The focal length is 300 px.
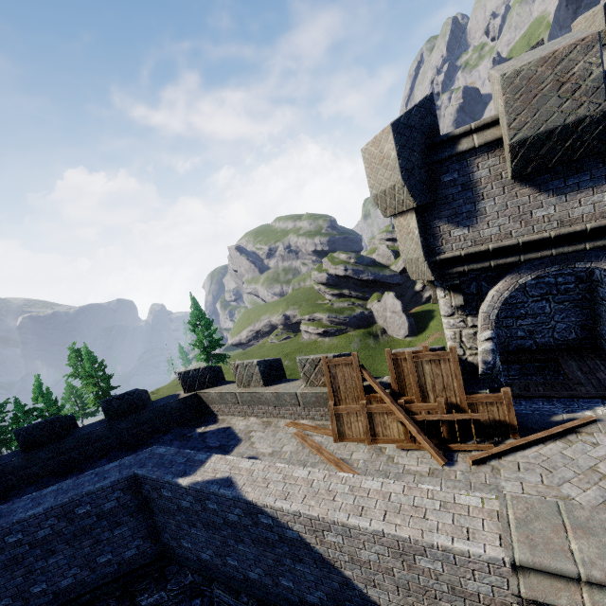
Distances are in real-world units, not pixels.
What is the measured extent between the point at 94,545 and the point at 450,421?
31.6 feet

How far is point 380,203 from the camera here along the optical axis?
7.65m

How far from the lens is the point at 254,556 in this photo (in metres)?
6.39

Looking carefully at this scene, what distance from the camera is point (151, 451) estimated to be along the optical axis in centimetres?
868

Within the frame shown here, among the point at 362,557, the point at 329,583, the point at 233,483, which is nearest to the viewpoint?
the point at 362,557

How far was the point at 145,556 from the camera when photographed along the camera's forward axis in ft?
26.8

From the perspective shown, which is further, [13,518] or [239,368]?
[239,368]

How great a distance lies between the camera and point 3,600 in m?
7.37

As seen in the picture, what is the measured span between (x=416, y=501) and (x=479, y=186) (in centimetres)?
614

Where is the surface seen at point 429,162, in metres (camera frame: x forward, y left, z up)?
(6.59, -2.75, 3.06)

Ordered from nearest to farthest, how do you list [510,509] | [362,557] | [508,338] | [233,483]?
[510,509] < [362,557] < [233,483] < [508,338]

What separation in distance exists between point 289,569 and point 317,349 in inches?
2011

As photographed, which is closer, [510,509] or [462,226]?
[510,509]

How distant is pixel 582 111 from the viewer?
16.5 feet

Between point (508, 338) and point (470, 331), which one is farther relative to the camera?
point (508, 338)

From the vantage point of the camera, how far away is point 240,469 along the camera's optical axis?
6848mm

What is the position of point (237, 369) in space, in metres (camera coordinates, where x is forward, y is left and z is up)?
(11.34, 2.46, -2.50)

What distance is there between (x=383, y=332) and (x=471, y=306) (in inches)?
2093

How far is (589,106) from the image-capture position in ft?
16.3

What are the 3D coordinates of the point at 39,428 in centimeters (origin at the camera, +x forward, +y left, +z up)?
(1102, 959, -456)

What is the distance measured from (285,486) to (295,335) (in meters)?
62.1

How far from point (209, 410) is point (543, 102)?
13.2 m

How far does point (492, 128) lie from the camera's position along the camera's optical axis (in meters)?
6.05
